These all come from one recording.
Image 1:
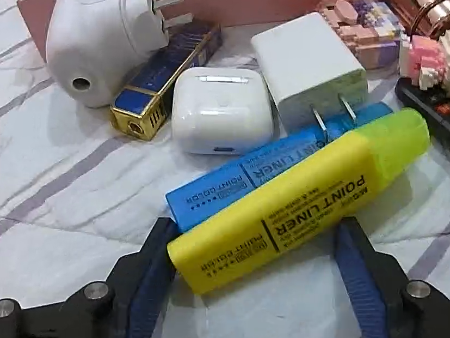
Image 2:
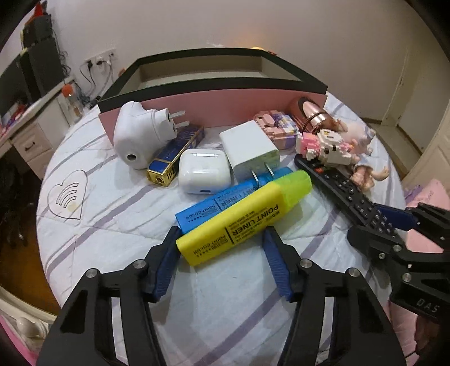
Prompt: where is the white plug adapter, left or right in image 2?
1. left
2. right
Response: 1

